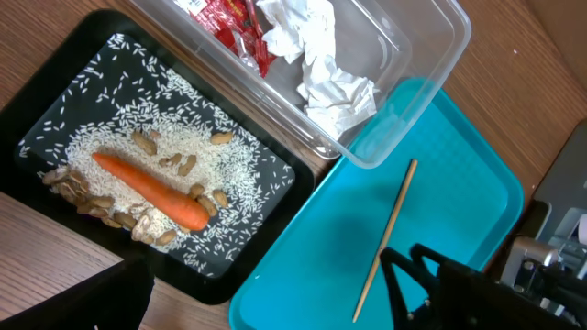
The TCP must translate sideways to align with the red wrapper near (233,22), by six centimetres to the left.
Straight-line range from the fingertips to the thin wooden stick near (387,233): thirty-five centimetres.
The depth of the red wrapper near (233,22) is thirty centimetres.
The distance separating the carrot near (150,187) from the fingertips is twenty-five centimetres.
